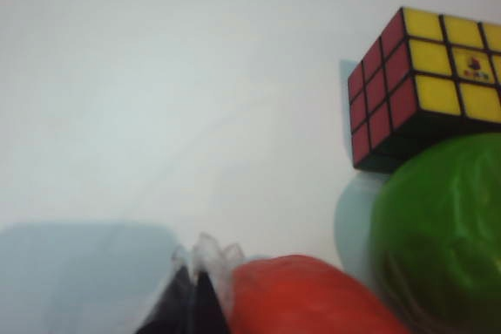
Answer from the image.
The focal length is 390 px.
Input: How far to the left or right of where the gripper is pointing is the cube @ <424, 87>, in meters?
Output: 0.085 m to the right
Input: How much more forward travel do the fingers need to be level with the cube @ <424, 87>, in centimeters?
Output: 8.0 cm
